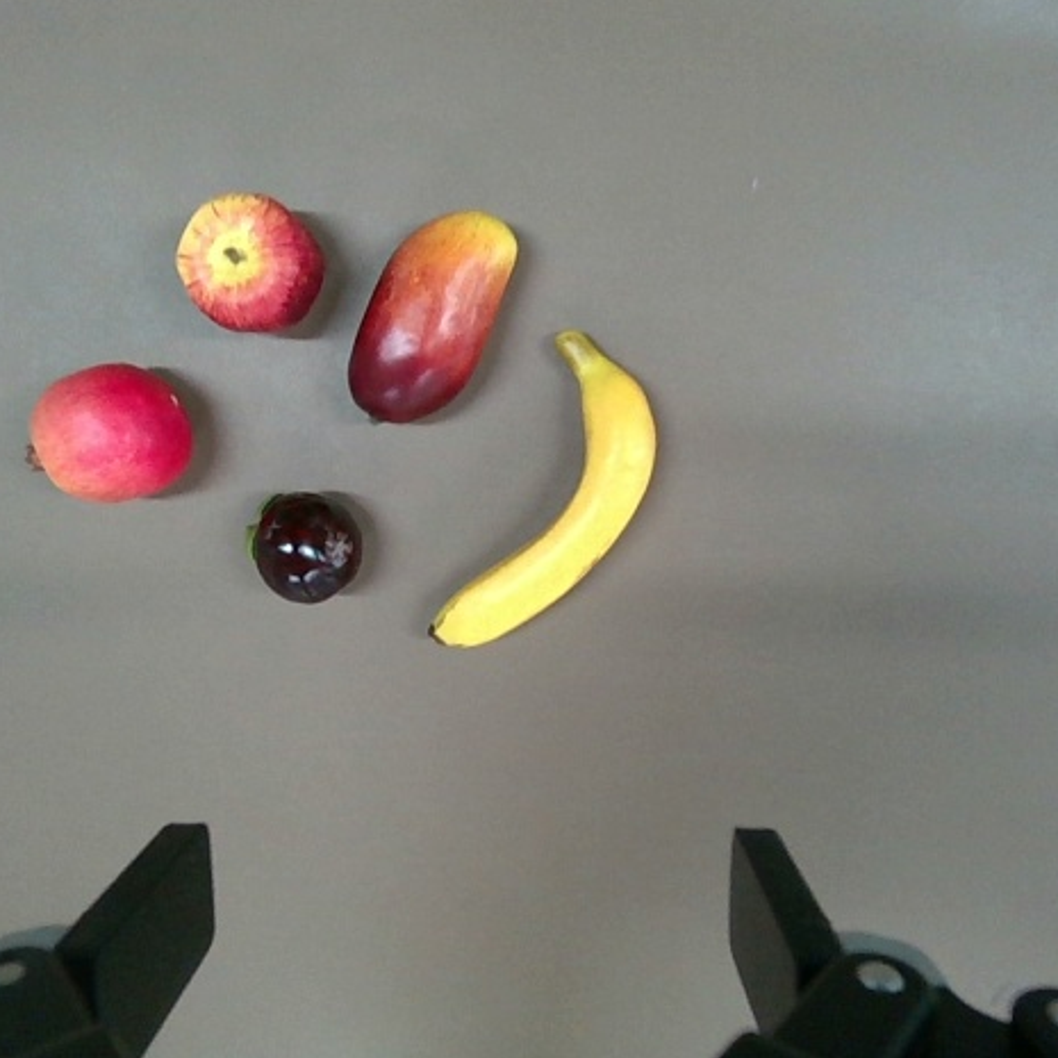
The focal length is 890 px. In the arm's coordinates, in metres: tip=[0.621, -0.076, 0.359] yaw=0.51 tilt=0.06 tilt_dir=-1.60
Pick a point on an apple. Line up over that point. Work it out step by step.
Apple: at (249, 258)
Spot straight below the gripper: (526, 570)
Gap right in the image ~ -0.134 m
Gap up in the image ~ 0.164 m
Image right, in the arm's axes = (cos(yaw), sin(yaw)) = (cos(0.51), sin(0.51)) = (0.873, 0.488)
Image up, in the arm's axes = (-sin(yaw), cos(yaw)) = (-0.488, 0.873)
Move = gap right * image right + gap up * image up = -0.134 * (0.873, 0.488) + 0.164 * (-0.488, 0.873) = (-0.197, 0.078) m
Goal = tip + move = (0.621, -0.076) + (-0.197, 0.078) = (0.424, 0.002) m
Length of the move = sqrt((-0.197)**2 + 0.078**2) = 0.212 m
Already lined up (within 0.02 m)? 0.212 >= 0.02, so no
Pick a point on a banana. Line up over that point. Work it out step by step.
Banana: at (535, 576)
Spot straight below the gripper: (526, 570)
Gap right in the image ~ 0.005 m
Gap up in the image ~ -0.004 m
Image right, in the arm's axes = (cos(yaw), sin(yaw)) = (cos(0.51), sin(0.51)) = (0.873, 0.488)
Image up, in the arm's axes = (-sin(yaw), cos(yaw)) = (-0.488, 0.873)
Move = gap right * image right + gap up * image up = 0.005 * (0.873, 0.488) + (-0.004) * (-0.488, 0.873) = (0.006, -0.001) m
Goal = tip + move = (0.621, -0.076) + (0.006, -0.001) = (0.627, -0.077) m
Length of the move = sqrt(0.006**2 + (-0.001)**2) = 0.006 m
Already lined up (within 0.02 m)? 0.006 < 0.02, so yes
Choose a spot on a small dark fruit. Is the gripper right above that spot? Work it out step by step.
Small dark fruit: at (303, 535)
Spot straight below the gripper: (526, 570)
Gap right in the image ~ -0.119 m
Gap up in the image ~ 0.023 m
Image right, in the arm's axes = (cos(yaw), sin(yaw)) = (cos(0.51), sin(0.51)) = (0.873, 0.488)
Image up, in the arm's axes = (-sin(yaw), cos(yaw)) = (-0.488, 0.873)
Move = gap right * image right + gap up * image up = -0.119 * (0.873, 0.488) + 0.023 * (-0.488, 0.873) = (-0.115, -0.038) m
Goal = tip + move = (0.621, -0.076) + (-0.115, -0.038) = (0.506, -0.114) m
Length of the move = sqrt((-0.115)**2 + (-0.038)**2) = 0.121 m
Lined up (within 0.02 m)? 0.121 >= 0.02, so no
